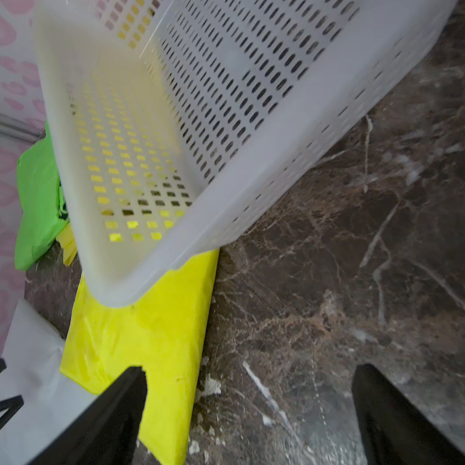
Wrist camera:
Is it a move to the right to line the TCP up with the basket at pixel x=200, y=97? Return a boolean.
Answer:
false
If I want the jaws centered on the basket at pixel x=200, y=97 vertically in the wrist view, how far up or down do I go? Use m. Round it. Count up as positive.
Answer:
0.08
How far ahead of your fingertips is the basket at pixel x=200, y=97, counting only the way the gripper faces? Use m. Round it.
Answer:
0.24
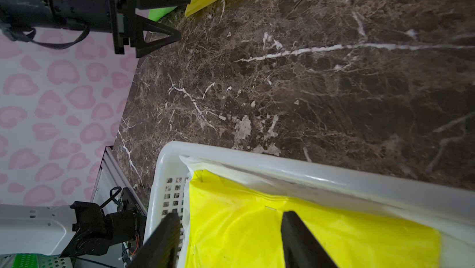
Is it a move to the right to line the TCP up with the basket at pixel x=425, y=198? Return a boolean.
Answer:
true
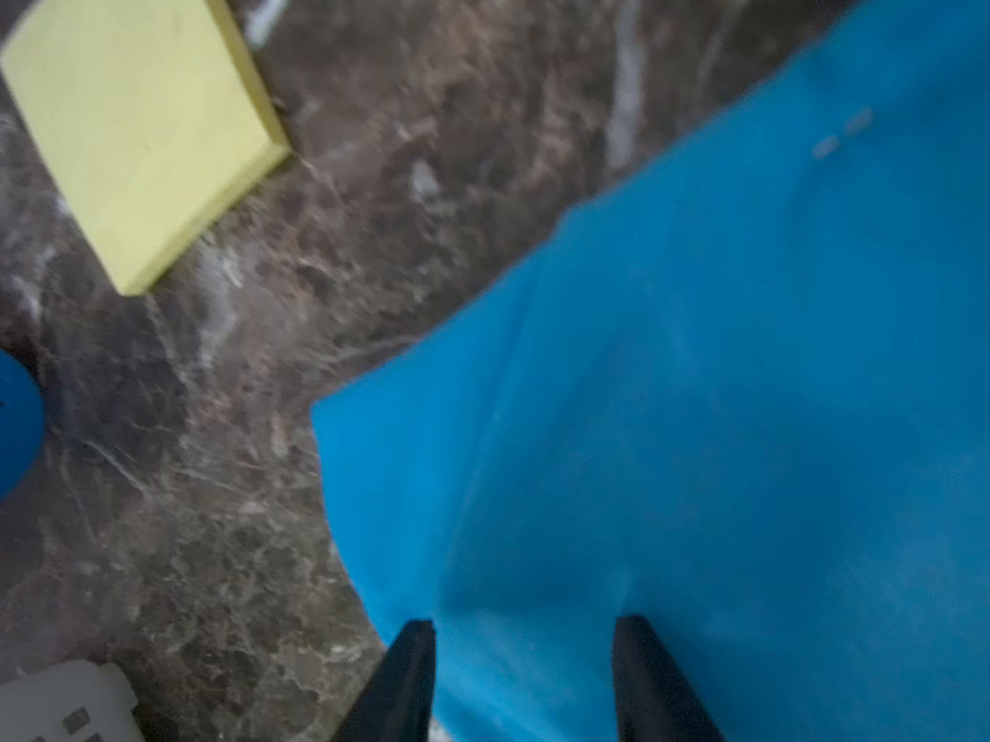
Is it a move to the right to line the TCP up with the low white perforated basket at pixel x=39, y=741? Return a boolean.
Answer:
false
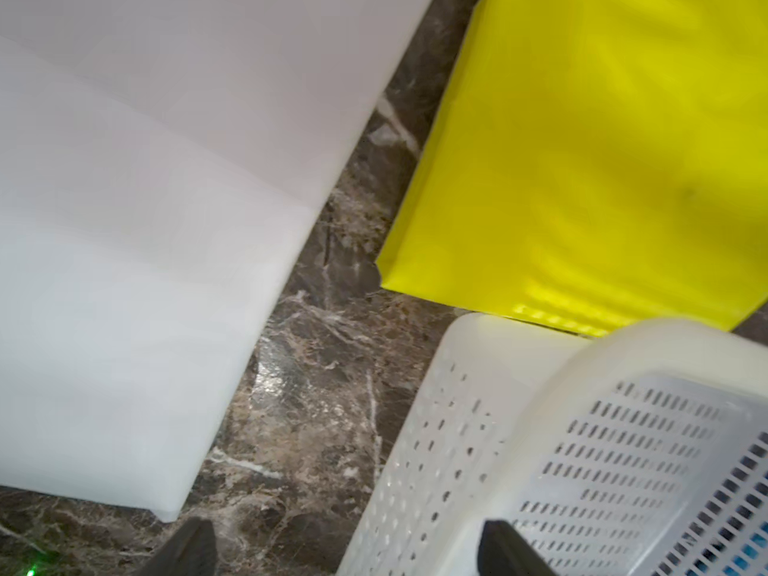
Is it a move to the right to line the TCP up with the basket at pixel x=710, y=480? Return a boolean.
Answer:
true
